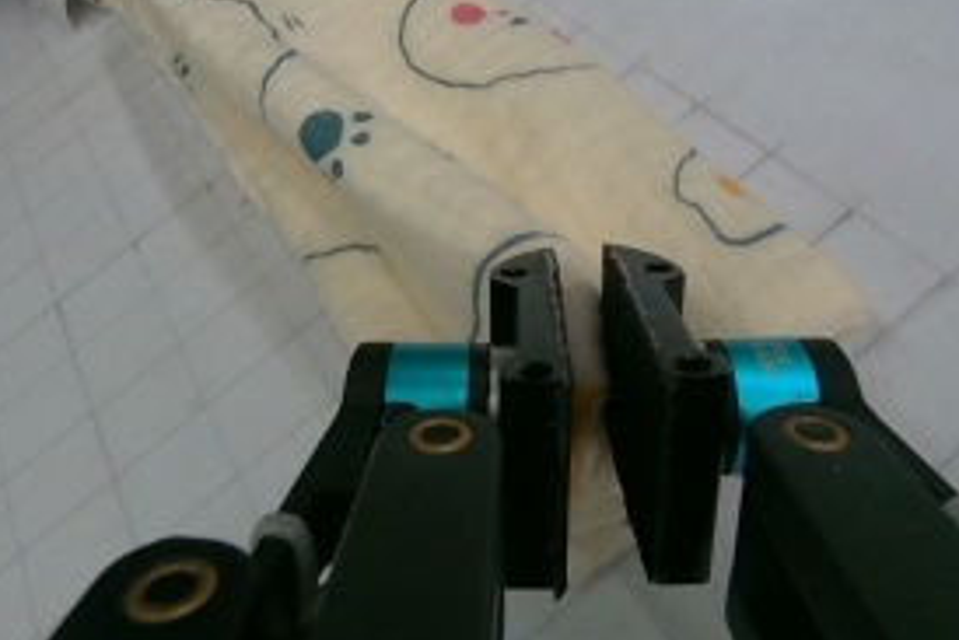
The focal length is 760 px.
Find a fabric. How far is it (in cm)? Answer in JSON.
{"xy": [358, 131], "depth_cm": 16.1}
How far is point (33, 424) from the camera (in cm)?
17.2
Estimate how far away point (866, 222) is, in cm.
13.2
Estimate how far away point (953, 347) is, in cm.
11.7
